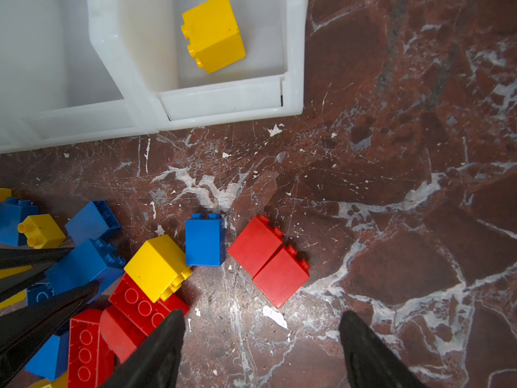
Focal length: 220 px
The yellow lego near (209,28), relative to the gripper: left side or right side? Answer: Left.
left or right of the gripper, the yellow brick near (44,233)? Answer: Left.
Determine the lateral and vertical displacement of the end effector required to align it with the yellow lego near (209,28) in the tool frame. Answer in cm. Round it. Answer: 4 centimeters left; 12 centimeters up.
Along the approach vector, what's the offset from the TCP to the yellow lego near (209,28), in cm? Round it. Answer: 14 centimeters.
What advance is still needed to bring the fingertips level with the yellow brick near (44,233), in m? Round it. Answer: 0.11 meters.
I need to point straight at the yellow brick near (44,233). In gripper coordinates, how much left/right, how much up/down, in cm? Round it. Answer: 21 centimeters left; 4 centimeters down.
